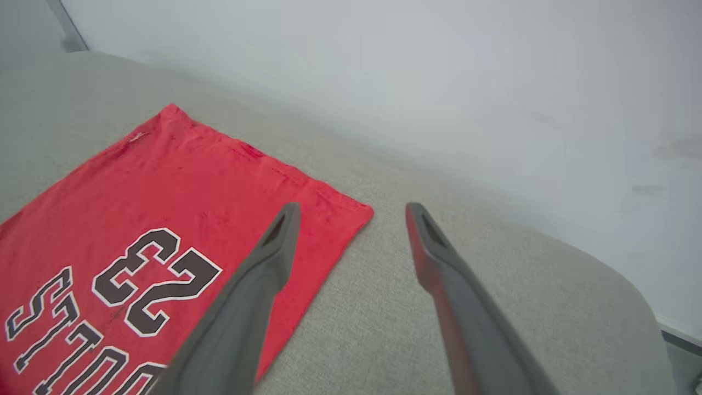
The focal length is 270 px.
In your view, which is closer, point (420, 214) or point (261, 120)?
point (420, 214)

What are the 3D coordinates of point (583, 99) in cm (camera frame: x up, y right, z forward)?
(13.4, 33.5, 36.9)

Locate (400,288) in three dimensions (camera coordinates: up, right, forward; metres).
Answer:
(-0.099, 0.053, 0.278)

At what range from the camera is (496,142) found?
469mm

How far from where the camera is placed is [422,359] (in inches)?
9.46

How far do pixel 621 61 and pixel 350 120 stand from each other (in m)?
0.424

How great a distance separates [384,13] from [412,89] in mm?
126

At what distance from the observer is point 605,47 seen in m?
0.322

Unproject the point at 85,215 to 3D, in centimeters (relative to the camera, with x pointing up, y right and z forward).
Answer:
(-2.5, -29.0, 28.5)

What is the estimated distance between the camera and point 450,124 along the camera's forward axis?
48.4cm

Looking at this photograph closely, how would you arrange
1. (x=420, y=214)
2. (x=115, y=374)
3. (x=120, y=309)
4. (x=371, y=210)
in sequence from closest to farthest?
(x=420, y=214) → (x=115, y=374) → (x=120, y=309) → (x=371, y=210)

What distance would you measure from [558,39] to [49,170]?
67.5 centimetres

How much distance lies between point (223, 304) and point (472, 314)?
6.0 centimetres

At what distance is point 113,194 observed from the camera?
30.4cm

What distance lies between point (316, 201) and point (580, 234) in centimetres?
53.6

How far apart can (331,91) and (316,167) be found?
237mm

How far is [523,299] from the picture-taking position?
29.1cm

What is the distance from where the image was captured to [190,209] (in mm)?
304

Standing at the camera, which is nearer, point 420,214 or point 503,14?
point 420,214

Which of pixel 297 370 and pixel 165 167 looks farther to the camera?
pixel 165 167

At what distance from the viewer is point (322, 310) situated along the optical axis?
25.4cm

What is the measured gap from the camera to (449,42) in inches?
15.67

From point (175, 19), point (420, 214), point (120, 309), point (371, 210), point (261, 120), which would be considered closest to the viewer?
point (420, 214)
